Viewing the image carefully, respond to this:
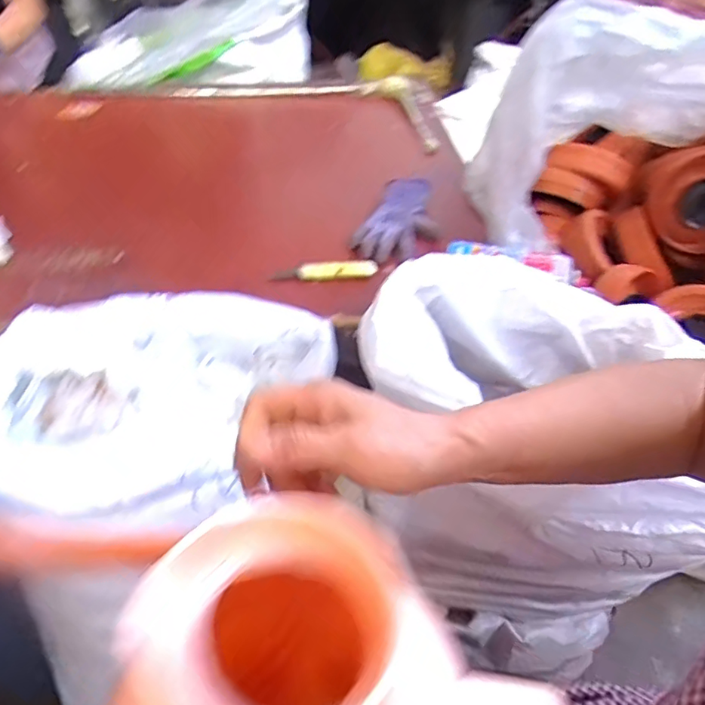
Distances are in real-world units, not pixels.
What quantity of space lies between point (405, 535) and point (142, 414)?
0.334 metres

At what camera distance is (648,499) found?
445 millimetres

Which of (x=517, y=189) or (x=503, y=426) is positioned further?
(x=517, y=189)

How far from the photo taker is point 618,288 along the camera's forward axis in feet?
2.410

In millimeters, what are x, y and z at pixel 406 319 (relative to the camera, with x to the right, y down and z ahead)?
(54, -33, 521)

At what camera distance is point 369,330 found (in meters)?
0.508

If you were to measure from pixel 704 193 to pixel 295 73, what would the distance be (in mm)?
982

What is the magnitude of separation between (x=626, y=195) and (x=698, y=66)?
0.703 ft

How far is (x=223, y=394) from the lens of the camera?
634mm

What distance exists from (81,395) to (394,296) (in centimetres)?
34.4

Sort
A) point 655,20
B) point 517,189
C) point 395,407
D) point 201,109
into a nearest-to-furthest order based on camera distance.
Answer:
point 395,407 < point 655,20 < point 517,189 < point 201,109

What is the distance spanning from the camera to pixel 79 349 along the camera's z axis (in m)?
0.589

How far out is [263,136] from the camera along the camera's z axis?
4.379ft

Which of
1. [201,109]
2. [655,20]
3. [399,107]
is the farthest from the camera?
[201,109]

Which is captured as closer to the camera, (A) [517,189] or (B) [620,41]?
(B) [620,41]

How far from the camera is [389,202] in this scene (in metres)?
0.823

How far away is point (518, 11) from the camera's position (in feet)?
5.626

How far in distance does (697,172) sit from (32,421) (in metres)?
0.833

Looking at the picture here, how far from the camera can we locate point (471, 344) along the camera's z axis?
615mm

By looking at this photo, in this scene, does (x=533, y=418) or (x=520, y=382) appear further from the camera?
(x=520, y=382)

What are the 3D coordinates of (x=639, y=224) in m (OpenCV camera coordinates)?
(0.444, -0.198, 0.804)

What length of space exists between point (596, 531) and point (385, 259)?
1.420ft

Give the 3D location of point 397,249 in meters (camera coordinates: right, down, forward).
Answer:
(0.063, -0.144, 0.727)
